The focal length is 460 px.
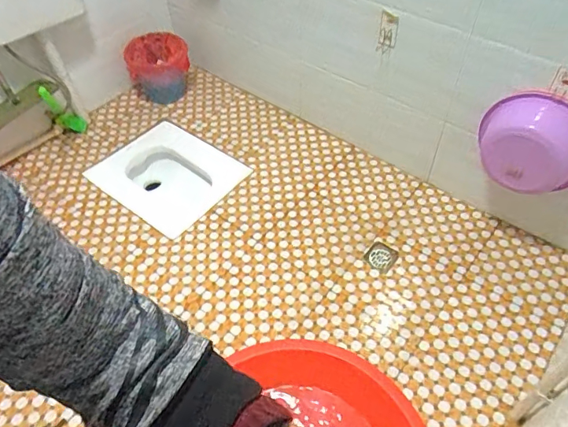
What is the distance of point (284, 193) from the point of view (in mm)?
1699

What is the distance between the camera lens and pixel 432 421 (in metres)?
1.174

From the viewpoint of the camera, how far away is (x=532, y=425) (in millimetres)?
1144

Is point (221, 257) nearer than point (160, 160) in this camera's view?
Yes

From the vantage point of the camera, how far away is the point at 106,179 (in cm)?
181.6

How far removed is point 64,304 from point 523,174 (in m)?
1.251

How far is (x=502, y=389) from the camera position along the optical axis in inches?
47.85

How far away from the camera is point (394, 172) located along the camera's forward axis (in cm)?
174.7

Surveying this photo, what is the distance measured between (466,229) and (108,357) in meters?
1.415

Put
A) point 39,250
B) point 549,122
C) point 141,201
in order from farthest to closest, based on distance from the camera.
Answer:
point 141,201 > point 549,122 > point 39,250

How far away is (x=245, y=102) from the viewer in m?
2.033

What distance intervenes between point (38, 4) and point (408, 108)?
1234 millimetres

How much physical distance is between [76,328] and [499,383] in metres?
1.229

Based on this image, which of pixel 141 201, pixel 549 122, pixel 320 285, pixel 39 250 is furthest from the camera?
pixel 141 201

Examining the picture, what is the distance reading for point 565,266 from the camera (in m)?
1.421

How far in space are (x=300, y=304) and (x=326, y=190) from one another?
0.487 meters

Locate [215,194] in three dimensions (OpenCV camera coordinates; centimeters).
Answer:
(-27.3, -7.3, 183.1)

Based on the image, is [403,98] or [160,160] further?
[160,160]

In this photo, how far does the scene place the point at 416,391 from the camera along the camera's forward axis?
122.6 cm

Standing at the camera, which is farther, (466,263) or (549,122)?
(466,263)

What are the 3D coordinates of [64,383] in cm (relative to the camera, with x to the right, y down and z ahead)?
(-14.9, 11.6, 31.5)

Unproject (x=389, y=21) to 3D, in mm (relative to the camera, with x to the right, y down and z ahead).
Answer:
(314, -568, 1372)

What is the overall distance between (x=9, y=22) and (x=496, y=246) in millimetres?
1669
